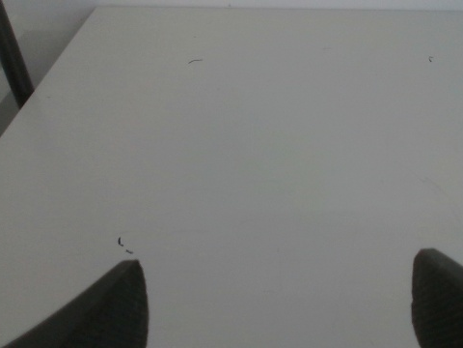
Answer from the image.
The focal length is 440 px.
- For alignment with the dark pole at [4, 53], would you move the gripper left or right?
- Left
- Please report the up or down distance, in the wrist camera image, between the gripper's pointing line and the dark pole at [4, 53].
- 3.4 cm up
- how far away is the dark pole at [4, 53] from the camera in this shot
- Around 37.8 cm
